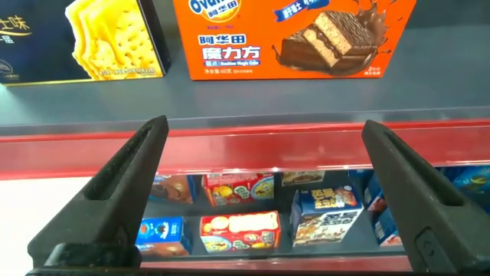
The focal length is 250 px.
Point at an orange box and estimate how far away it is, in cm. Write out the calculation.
Location: (253, 39)
Opposite edges: (182, 39), (398, 39)
Span in pixels = 398 - 182 = 216 px
True span: about 17.6 cm
Depth = focal length * true span / span in pixels = 250 * 17.6 / 216 = 20.4 cm
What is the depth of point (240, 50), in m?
0.211
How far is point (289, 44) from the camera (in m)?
0.208
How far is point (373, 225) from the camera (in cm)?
52.2
